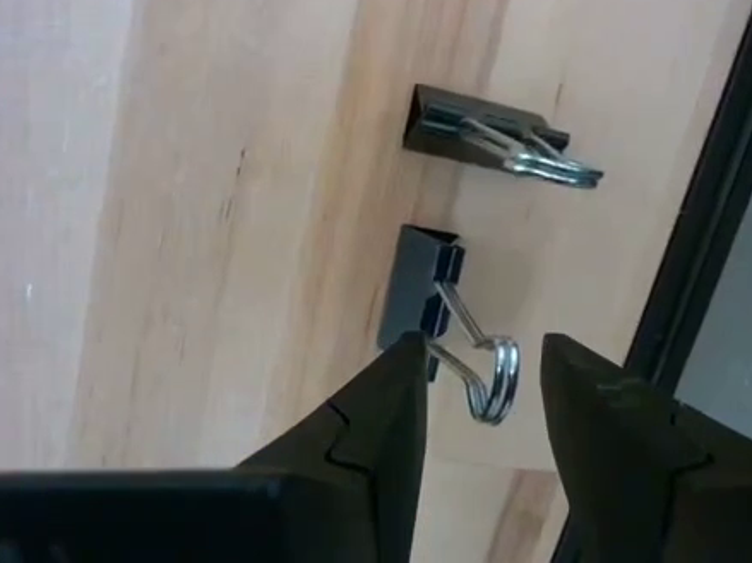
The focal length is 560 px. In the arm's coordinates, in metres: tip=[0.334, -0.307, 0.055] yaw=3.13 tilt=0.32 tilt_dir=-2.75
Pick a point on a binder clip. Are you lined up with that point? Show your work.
Binder clip: at (422, 295)
Going straight down, the gripper lands at: (487, 357)
Gap right in the picture ≈ -0.005 m
Gap up in the picture ≈ 0.004 m
Picture right, in the arm's axes = (cos(yaw), sin(yaw)) = (cos(3.13), sin(3.13)) = (-1.000, 0.012)
Picture up, in the arm's axes = (-sin(yaw), cos(yaw)) = (-0.012, -1.000)
Move = gap right × picture right + gap up × picture up = -0.005 × (-1.000, 0.012) + 0.004 × (-0.012, -1.000) = (0.005, -0.004) m
New position = tip + move = (0.334, -0.307) + (0.005, -0.004) = (0.339, -0.311) m
Distance to move = √(0.005² + (-0.004)²) = 0.006 m
Lined up (within 0.02 m)? 0.006 < 0.02, so yes
